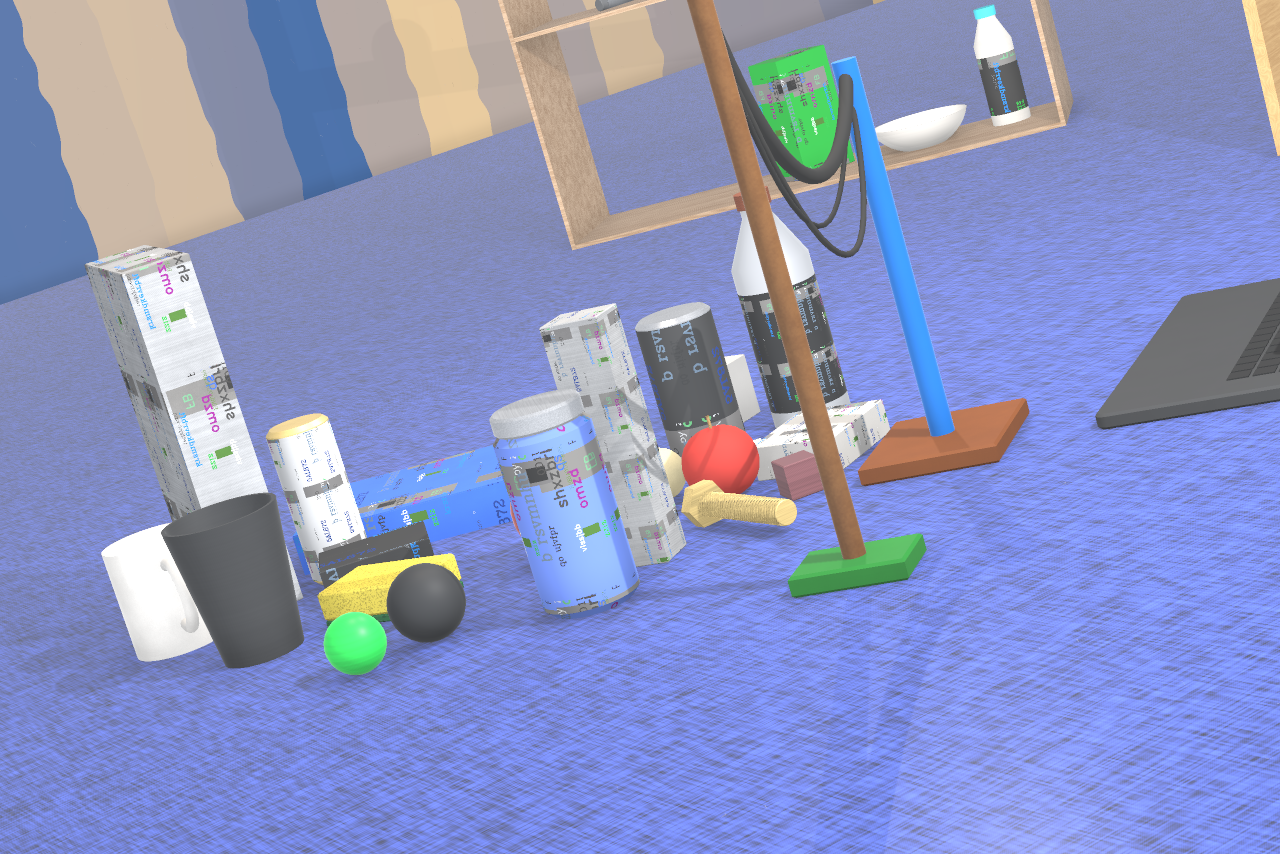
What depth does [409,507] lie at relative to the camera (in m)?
2.006

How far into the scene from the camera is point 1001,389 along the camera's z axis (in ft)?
6.431

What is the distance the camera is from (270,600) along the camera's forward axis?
1.790m

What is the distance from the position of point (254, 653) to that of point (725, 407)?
462 mm

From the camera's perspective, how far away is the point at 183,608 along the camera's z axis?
1.855m

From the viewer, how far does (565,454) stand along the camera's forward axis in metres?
1.646

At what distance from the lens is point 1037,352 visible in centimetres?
204.8

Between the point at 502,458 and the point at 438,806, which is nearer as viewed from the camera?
the point at 438,806

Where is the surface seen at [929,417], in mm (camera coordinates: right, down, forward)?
(219, -7, 1814)

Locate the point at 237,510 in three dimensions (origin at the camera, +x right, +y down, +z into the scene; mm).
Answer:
(-309, 64, 1845)

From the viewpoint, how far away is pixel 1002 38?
11.031 feet

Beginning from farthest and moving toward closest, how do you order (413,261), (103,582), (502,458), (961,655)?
1. (413,261)
2. (103,582)
3. (502,458)
4. (961,655)

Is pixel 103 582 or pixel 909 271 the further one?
pixel 103 582

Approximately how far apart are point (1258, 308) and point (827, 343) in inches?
13.88

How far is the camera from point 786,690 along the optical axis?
1413 mm

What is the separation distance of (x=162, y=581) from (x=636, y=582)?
41.6 cm

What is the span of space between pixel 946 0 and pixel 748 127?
4385 mm

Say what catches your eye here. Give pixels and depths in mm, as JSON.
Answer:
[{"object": "cup", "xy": [239, 577], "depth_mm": 1775}, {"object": "jar", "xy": [564, 504], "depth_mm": 1651}]
